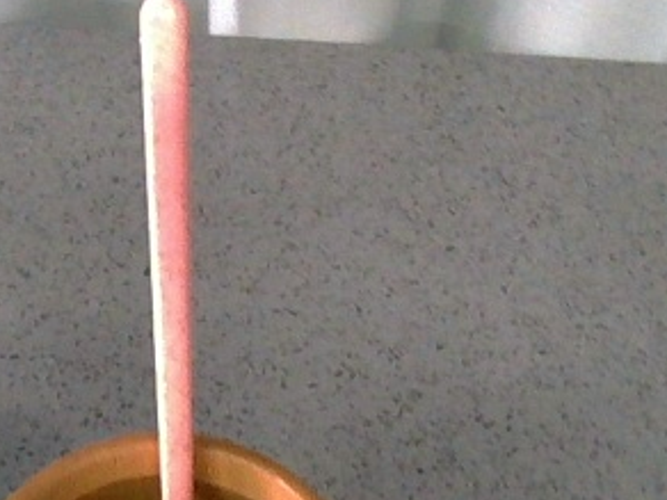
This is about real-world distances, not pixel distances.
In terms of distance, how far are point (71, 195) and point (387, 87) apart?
0.505 ft

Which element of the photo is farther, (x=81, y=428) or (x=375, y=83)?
(x=375, y=83)

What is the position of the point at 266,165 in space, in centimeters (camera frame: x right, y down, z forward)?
(-3.0, -3.7, 40.1)

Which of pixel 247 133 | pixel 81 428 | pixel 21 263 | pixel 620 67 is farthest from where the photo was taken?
pixel 620 67

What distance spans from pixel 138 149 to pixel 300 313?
113 millimetres

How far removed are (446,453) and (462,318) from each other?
57 mm

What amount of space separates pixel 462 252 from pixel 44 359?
171mm

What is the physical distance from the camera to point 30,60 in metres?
0.43

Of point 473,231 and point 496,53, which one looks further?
point 496,53

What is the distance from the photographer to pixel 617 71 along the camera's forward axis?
44.5cm

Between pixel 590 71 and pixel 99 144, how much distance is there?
232 mm

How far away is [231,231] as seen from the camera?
37.7cm

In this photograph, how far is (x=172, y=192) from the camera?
152mm

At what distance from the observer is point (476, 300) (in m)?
0.36

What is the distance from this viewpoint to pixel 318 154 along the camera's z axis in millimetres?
406

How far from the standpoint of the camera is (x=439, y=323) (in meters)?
0.35

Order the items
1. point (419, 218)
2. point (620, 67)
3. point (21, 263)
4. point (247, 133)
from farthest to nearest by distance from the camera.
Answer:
point (620, 67) > point (247, 133) > point (419, 218) > point (21, 263)

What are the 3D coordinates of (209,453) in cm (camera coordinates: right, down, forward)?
(-2.5, 4.1, 17.9)

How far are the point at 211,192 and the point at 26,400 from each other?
0.12m

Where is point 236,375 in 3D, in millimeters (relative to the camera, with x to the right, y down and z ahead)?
(-37, 47, 336)

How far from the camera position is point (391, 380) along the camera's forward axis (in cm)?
33.8

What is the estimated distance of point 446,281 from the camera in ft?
1.20

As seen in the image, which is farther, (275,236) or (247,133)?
(247,133)
